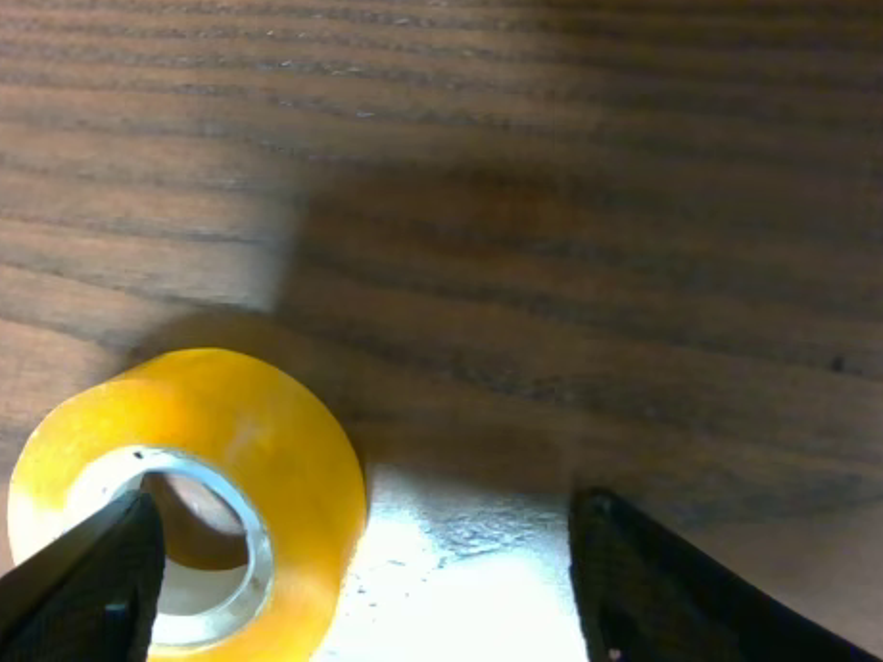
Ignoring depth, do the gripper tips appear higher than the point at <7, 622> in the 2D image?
yes
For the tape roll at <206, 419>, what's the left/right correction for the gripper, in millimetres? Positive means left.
23
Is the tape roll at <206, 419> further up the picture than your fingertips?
yes
